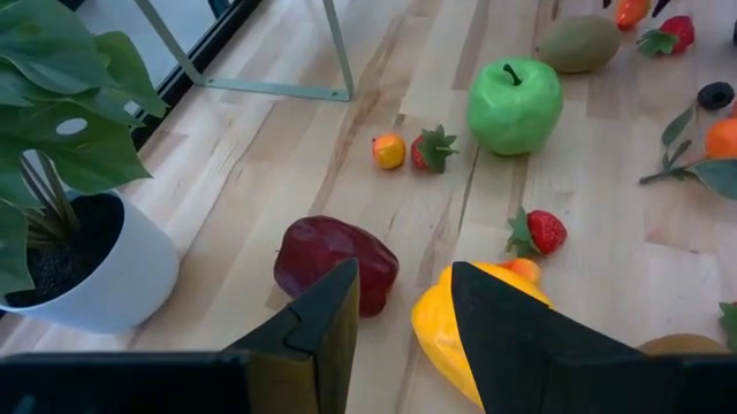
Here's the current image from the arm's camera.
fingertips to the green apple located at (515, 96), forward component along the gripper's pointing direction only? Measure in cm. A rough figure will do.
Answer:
20 cm
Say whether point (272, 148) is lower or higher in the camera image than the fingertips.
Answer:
Higher
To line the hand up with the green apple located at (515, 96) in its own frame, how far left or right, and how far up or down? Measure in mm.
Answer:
Right 98 mm, up 41 mm
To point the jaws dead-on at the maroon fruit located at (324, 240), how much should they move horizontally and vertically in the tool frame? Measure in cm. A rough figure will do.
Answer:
Left 4 cm, down 5 cm
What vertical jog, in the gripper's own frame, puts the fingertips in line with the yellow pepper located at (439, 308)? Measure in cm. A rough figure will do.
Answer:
Down 7 cm
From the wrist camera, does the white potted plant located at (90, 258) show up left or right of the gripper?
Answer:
Left
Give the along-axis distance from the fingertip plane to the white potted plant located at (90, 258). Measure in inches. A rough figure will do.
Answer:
5 in
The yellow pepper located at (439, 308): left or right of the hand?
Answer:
Right
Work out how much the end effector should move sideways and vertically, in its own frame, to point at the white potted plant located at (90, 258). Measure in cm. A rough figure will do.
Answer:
Left 20 cm, down 6 cm
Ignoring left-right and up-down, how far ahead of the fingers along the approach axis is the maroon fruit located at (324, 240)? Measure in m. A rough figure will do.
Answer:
0.13 m
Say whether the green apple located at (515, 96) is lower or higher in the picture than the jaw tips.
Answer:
Higher
